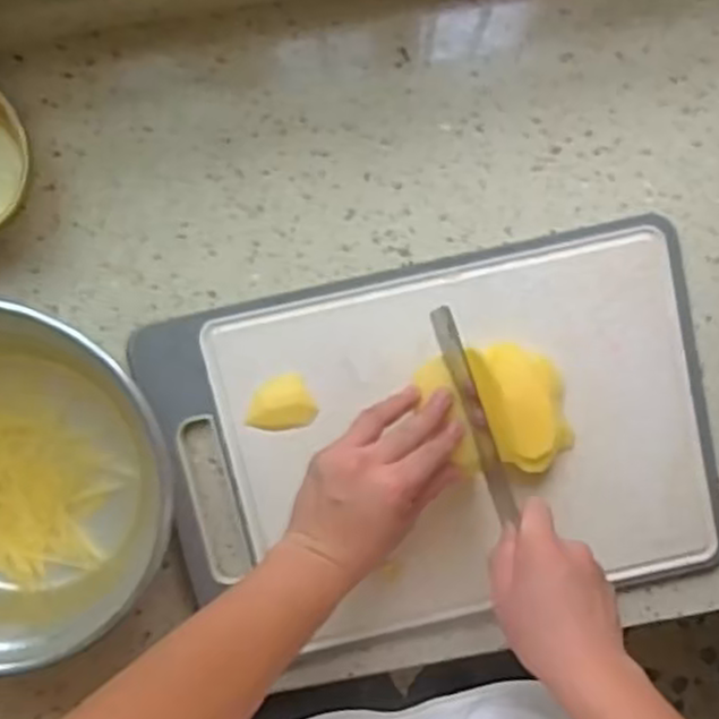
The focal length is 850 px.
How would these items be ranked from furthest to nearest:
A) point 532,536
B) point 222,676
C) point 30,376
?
point 30,376 → point 532,536 → point 222,676

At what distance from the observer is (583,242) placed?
0.653 m

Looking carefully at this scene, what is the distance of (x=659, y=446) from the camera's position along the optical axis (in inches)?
25.83

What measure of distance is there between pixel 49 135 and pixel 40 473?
0.250 m

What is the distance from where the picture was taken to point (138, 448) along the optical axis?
660 mm

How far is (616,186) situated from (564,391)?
0.162 metres

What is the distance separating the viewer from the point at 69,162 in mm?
676

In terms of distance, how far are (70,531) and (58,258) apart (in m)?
0.207

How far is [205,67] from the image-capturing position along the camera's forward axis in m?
0.668

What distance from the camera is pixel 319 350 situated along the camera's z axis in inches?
25.92

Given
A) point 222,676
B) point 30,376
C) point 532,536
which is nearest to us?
point 222,676

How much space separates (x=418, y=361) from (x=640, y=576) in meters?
0.247

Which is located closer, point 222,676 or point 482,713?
point 222,676

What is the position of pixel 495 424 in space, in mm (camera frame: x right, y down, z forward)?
(101, 49, 617)

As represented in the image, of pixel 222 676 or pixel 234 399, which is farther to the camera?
pixel 234 399

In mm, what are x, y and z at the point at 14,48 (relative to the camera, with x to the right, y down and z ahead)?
(-239, -215, 654)

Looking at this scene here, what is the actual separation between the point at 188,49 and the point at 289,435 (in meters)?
0.293

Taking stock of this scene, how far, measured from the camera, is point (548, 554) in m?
0.531

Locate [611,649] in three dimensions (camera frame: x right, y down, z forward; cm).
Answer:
(16.0, 18.4, 50.7)

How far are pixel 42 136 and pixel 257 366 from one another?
0.227m

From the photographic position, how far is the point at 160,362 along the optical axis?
0.667 metres

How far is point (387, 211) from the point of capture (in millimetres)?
660
